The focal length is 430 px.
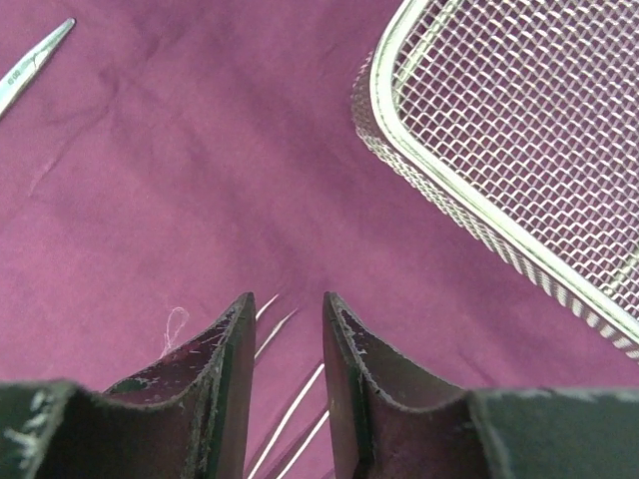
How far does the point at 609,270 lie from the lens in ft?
0.75

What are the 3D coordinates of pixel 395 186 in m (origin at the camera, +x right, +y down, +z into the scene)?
(0.035, -0.025, 0.204)

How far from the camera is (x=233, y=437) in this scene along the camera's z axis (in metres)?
0.09

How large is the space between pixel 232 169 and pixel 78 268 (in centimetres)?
8.2

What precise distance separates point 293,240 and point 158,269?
63 millimetres

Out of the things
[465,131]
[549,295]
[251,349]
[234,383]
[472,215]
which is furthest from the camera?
[549,295]

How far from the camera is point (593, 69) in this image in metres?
0.21

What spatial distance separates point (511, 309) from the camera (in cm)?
22.2

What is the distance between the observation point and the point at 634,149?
0.720 feet

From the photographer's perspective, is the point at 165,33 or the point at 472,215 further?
the point at 165,33

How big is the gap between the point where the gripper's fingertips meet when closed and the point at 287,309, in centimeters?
5.8

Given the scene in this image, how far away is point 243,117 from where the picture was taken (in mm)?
189

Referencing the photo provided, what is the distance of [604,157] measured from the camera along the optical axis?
21.8 cm

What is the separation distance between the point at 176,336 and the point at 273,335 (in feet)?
0.15

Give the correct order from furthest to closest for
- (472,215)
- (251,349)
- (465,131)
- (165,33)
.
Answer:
(465,131)
(165,33)
(472,215)
(251,349)

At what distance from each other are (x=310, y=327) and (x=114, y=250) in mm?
97

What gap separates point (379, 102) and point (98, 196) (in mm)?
129

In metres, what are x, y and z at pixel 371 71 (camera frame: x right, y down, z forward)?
(0.015, -0.049, 0.127)

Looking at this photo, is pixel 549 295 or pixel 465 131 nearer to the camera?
pixel 465 131

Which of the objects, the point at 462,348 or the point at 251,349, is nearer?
the point at 251,349

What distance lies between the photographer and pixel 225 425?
0.255ft

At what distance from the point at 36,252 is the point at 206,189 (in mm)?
80

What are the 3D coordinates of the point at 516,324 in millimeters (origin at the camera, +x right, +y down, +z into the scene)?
(101, 44, 224)

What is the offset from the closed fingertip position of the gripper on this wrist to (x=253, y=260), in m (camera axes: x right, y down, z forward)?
(-0.020, -0.012, 0.051)

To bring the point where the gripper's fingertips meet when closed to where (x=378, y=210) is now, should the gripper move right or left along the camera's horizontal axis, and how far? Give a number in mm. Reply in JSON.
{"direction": "right", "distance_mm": 38}

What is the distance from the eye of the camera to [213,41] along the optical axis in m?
0.18

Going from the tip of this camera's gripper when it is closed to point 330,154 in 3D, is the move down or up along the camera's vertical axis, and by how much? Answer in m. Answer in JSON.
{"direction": "up", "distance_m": 0.060}
